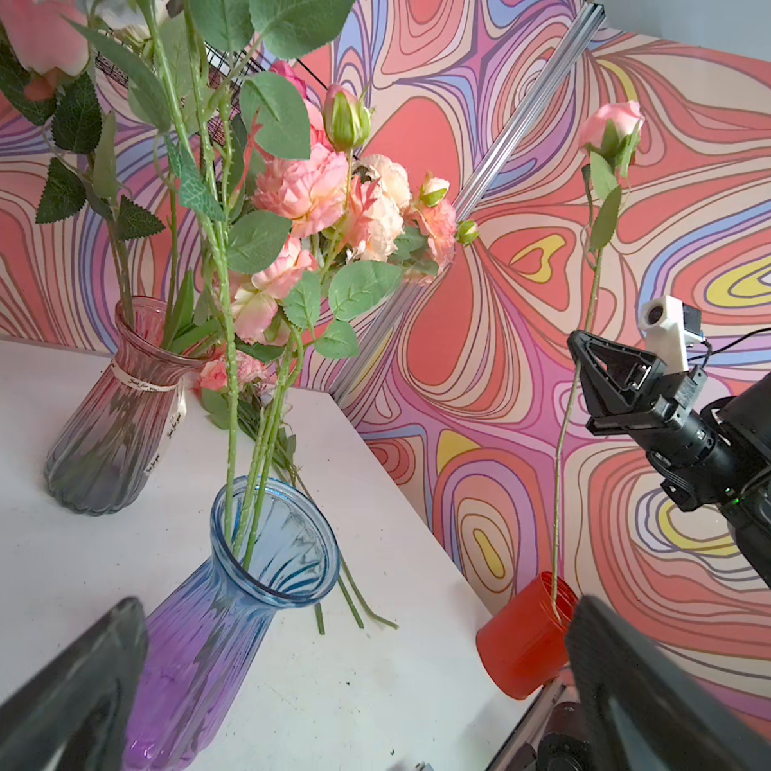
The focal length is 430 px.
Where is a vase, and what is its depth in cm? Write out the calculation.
Position in the image: (119, 429)
Edges: (81, 513), (163, 334)
Span in pixels = sqrt((163 - 81)^2 + (513 - 334)^2) = 197 px
Actual span ≈ 19.7 cm
Depth = focal length * actual span / span in pixels = 430 * 19.7 / 197 = 43.0 cm
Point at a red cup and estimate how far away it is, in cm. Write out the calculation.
Position in the image: (522, 649)
Edges: (492, 678), (575, 596)
Span in pixels = sqrt((575 - 492)^2 + (678 - 596)^2) = 117 px
Actual span ≈ 17.8 cm
Depth = focal length * actual span / span in pixels = 430 * 17.8 / 117 = 65.4 cm
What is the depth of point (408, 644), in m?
0.61
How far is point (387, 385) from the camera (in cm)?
107.0
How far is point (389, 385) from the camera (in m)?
1.07
